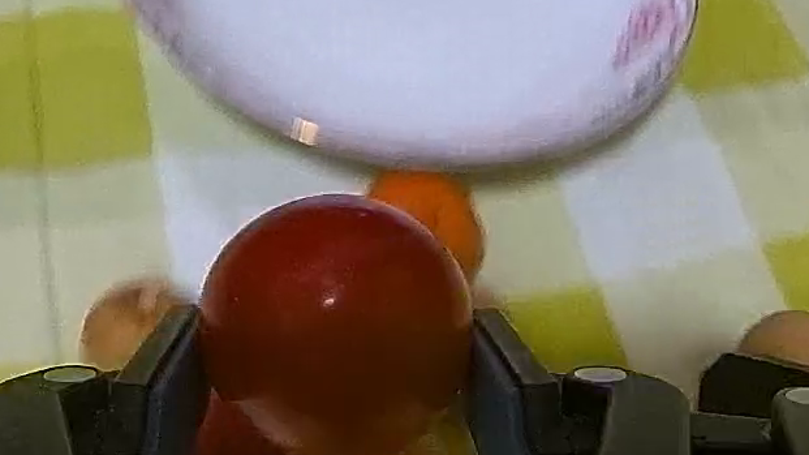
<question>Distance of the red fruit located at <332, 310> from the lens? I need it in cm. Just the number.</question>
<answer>12.4</answer>
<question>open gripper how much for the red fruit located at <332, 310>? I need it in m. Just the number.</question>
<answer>0.038</answer>
